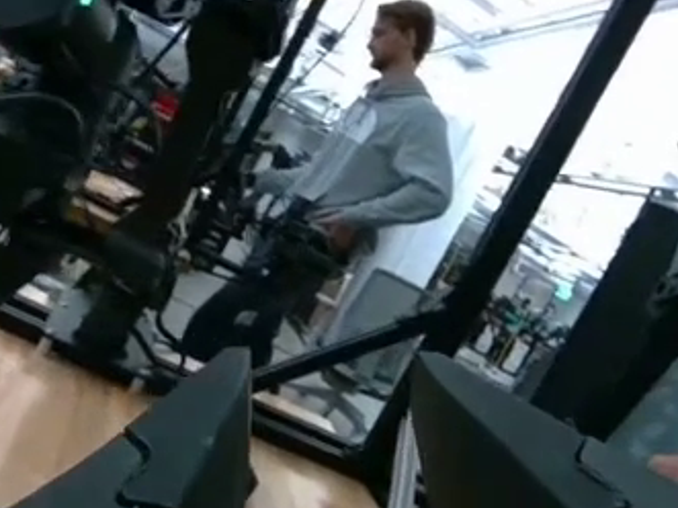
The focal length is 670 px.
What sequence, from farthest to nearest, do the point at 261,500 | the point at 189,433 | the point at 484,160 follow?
the point at 484,160 → the point at 261,500 → the point at 189,433

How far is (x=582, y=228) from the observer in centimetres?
442.8

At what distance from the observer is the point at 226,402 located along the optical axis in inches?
3.21

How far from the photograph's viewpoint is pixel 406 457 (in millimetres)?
798

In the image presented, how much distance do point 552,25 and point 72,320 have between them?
14.229ft

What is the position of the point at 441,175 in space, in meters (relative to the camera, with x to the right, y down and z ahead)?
(0.331, -0.258, 2.227)

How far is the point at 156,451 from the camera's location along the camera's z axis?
6.7 cm

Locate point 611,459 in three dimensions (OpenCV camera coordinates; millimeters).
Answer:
(29, 22, 72)

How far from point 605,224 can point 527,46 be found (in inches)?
49.79

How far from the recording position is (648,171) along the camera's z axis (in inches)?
172.45

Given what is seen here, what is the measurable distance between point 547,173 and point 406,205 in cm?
142.8

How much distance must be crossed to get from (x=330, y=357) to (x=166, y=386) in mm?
199

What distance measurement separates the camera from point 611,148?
4.440 metres

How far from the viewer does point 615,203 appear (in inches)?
172.61

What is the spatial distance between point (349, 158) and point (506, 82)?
2.439 m

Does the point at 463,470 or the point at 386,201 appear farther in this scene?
the point at 386,201

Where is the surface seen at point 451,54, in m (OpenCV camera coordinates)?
(0.739, -1.328, 4.526)

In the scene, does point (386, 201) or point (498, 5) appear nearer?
point (386, 201)

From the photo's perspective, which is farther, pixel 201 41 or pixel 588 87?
pixel 588 87

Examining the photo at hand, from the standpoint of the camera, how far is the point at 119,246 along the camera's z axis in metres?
0.342

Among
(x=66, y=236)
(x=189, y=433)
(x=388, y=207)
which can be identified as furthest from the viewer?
(x=388, y=207)

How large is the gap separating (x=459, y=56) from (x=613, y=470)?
4.696 meters

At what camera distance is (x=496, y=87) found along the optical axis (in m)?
4.430
